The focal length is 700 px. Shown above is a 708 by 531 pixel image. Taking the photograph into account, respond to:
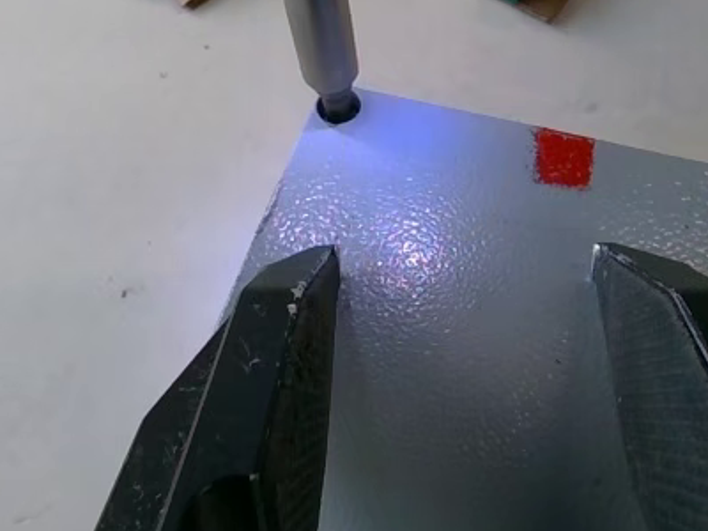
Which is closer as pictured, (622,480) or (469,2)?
(622,480)

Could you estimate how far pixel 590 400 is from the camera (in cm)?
9.3

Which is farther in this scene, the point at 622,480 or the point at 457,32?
the point at 457,32

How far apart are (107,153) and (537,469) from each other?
0.460 feet

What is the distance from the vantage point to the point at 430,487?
0.092m

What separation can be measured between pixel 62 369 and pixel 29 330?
0.044 feet

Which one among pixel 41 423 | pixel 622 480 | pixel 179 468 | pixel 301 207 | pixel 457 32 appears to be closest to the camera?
pixel 179 468

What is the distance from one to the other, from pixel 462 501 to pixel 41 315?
115mm

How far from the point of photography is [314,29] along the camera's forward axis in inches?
3.71

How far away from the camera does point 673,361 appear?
7.2cm

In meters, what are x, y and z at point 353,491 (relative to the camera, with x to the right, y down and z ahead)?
(0.000, 0.029, 0.093)

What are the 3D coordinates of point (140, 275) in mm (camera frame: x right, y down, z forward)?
(-50, 2, 168)

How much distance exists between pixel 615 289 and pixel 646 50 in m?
0.120

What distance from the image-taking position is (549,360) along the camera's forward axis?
0.316 ft

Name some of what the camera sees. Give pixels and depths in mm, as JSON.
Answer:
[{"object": "flat square grey plastic lid", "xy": [514, 321], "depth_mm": 99}]

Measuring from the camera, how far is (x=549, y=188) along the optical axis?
0.106 m

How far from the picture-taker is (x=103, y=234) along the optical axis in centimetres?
17.3

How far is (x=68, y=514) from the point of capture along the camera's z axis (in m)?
0.147
